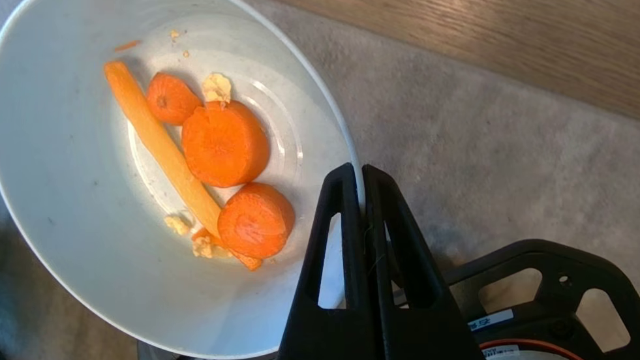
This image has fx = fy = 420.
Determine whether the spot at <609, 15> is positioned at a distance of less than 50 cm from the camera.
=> no
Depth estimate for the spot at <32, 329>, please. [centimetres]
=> 102.3 cm
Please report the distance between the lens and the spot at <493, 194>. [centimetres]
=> 71.3 cm
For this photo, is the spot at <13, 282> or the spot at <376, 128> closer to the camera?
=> the spot at <376, 128>
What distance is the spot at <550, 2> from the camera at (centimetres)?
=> 63.1 cm
